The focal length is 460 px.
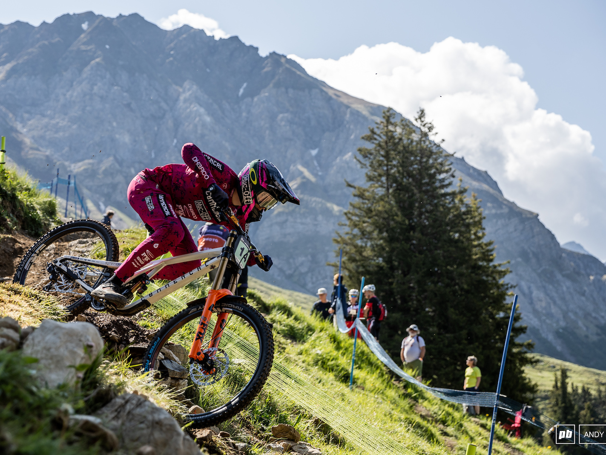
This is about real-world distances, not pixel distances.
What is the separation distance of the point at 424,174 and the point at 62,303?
94.7 feet

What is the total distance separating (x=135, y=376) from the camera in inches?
140

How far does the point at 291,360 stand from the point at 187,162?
4381 millimetres

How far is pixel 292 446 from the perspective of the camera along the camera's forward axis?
423 centimetres

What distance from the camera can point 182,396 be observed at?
3.83 meters

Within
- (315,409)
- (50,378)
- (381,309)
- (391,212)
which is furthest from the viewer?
(391,212)

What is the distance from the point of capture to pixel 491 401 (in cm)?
858

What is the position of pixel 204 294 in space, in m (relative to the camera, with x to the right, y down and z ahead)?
(-1.71, 1.17, 7.98)

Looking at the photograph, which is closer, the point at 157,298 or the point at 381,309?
the point at 157,298

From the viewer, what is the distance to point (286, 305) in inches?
431

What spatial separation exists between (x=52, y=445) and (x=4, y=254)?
5.70m

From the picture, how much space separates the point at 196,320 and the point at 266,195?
4.28ft

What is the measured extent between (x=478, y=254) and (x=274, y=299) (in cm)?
2198

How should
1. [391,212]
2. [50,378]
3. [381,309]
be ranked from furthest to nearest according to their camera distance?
[391,212], [381,309], [50,378]

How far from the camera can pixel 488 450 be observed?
7.82 meters

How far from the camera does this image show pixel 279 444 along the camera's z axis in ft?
13.7

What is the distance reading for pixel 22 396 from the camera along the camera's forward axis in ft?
6.56

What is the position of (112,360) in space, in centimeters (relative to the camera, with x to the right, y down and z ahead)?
(-156, 109, 375)

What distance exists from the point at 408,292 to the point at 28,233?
21.5 metres

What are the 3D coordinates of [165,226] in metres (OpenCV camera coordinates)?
(-1.28, -0.01, 4.26)

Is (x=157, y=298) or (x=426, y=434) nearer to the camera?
(x=157, y=298)

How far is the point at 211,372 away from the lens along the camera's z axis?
12.9 ft

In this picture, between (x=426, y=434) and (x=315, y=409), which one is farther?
(x=426, y=434)
